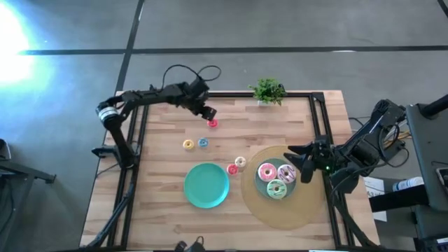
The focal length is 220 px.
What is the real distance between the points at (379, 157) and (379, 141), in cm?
5.6
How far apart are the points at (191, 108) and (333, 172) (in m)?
0.587
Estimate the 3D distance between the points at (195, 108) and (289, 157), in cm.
45.1
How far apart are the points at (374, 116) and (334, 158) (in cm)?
26.8
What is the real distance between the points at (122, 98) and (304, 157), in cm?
60.2
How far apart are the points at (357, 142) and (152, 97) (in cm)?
65.2
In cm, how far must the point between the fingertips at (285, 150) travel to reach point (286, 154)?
3.1
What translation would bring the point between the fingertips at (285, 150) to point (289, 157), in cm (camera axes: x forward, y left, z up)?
-3.3, -0.2, -1.8
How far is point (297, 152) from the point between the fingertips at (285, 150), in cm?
4.4
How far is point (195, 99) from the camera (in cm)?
95.0
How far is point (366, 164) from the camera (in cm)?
61.1
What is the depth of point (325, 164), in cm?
65.7
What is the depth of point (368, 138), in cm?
62.0
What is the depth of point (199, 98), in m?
0.969
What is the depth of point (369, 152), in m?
0.598
